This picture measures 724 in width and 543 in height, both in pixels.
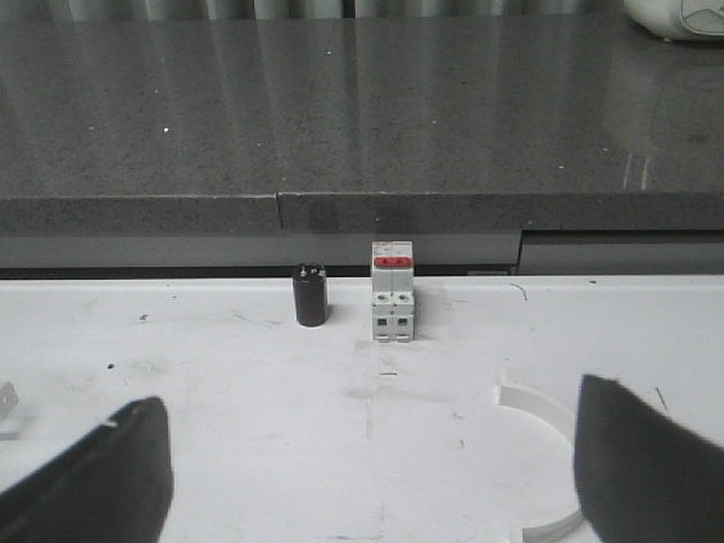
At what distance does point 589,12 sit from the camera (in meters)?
1.137

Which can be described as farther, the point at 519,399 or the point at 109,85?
the point at 109,85

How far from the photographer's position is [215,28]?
1028 millimetres

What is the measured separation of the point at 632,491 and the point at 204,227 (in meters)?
0.535

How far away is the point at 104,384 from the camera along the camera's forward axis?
1.690ft

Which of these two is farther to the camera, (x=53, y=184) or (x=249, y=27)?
(x=249, y=27)

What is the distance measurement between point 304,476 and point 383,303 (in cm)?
15.3

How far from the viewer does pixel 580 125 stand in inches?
26.40

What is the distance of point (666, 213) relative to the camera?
561 millimetres

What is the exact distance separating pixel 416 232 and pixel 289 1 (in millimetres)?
728

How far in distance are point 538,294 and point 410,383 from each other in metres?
0.167

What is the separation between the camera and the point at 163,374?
523mm

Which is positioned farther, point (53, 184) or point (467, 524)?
point (53, 184)

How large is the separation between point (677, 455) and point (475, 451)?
379 mm

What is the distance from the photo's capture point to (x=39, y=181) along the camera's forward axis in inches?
23.87

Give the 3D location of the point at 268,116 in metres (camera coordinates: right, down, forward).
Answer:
(-0.106, -0.178, 0.723)

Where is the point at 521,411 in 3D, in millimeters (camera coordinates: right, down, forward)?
(121, 105, 478)

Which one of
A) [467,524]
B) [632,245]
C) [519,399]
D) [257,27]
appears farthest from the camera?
[257,27]

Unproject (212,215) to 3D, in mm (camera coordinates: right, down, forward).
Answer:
(-138, -52, 584)

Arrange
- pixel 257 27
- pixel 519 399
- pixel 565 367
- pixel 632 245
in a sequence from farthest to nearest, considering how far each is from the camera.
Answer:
pixel 257 27
pixel 632 245
pixel 565 367
pixel 519 399

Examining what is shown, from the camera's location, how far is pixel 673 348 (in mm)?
528

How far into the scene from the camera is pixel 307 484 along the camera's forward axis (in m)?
0.431

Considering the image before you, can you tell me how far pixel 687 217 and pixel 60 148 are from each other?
616 millimetres
